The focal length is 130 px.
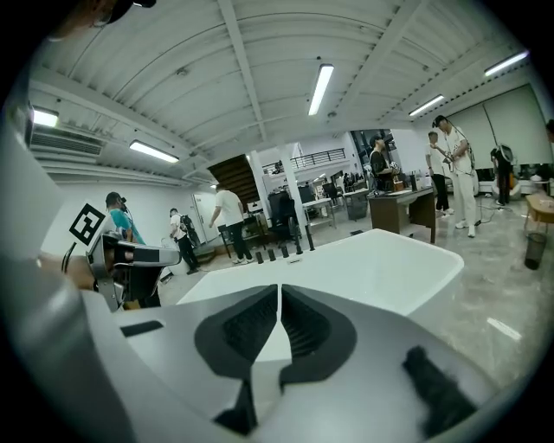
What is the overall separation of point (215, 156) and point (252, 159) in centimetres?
107.0

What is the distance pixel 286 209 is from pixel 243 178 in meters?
2.31

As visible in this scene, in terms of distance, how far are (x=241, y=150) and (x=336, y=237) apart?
10.692 ft

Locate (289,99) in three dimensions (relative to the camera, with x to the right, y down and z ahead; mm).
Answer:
(201, -2389, 2023)

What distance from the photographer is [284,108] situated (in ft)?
7.56

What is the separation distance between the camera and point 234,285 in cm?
86.9

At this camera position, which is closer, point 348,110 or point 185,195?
point 348,110

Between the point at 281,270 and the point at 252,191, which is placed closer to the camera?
the point at 281,270

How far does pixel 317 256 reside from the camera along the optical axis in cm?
89.3

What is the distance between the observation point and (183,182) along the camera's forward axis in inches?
145.84

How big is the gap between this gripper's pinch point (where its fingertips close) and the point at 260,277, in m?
0.85

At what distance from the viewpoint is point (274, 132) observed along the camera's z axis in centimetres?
324.3

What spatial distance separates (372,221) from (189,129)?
11.846 feet

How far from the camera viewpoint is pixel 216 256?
3631mm

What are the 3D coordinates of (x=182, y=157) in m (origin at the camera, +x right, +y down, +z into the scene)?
(-2.612, -1.710, 2.849)

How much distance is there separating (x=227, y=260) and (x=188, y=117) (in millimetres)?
3197

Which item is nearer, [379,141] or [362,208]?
[379,141]

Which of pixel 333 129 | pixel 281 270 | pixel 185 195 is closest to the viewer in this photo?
pixel 281 270

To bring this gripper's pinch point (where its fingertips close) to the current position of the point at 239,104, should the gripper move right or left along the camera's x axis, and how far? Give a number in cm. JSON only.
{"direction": "left", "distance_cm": 72.5}

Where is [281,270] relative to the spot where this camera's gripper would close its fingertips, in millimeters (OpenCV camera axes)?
(24, 297, 776)

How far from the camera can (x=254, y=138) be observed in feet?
10.46

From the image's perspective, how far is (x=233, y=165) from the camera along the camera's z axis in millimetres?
4049

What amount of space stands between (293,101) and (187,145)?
246.0cm

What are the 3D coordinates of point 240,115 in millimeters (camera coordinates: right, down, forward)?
(-800, -2152, 2201)

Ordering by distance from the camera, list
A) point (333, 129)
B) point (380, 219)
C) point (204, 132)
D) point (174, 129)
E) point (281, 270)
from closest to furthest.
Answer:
point (281, 270)
point (380, 219)
point (174, 129)
point (204, 132)
point (333, 129)

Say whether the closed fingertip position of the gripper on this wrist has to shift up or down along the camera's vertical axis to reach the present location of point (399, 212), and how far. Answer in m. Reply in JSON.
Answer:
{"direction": "up", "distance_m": 0.137}

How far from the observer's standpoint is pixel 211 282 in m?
0.94
